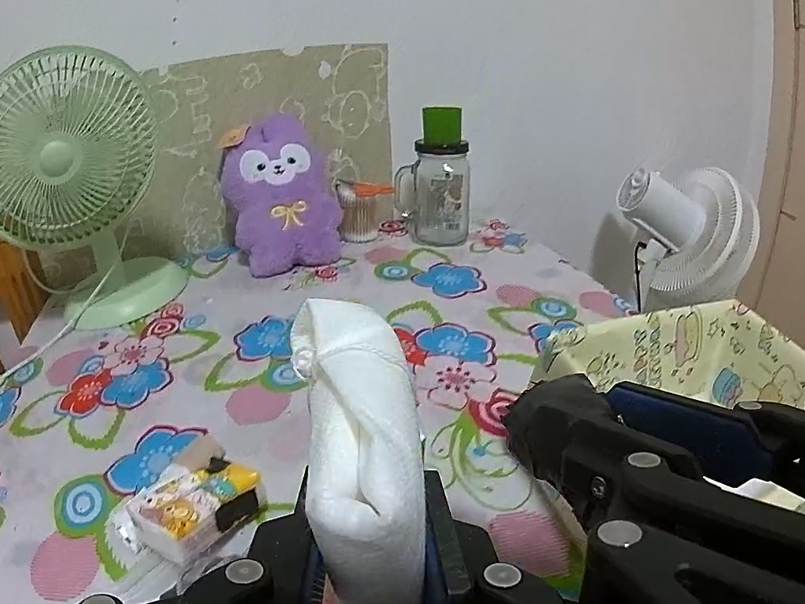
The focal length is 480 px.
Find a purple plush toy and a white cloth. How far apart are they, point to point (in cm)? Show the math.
Purple plush toy: pixel (281, 198), depth ≈ 57.2 cm
White cloth: pixel (363, 496), depth ≈ 8.1 cm
Offset in the image plane ≈ 24.4 cm
Depth offset = 57.2 - 8.1 = 49.1 cm
Straight-line distance = √(offset in the image plane² + depth offset²) = √(24.4² + 49.1²) = 54.8 cm
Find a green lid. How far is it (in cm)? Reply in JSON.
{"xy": [441, 121], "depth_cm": 56.7}
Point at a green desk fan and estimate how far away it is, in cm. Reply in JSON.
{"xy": [58, 153], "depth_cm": 36.2}
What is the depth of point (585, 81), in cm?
71.3
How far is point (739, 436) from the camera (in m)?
0.092
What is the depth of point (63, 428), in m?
0.367
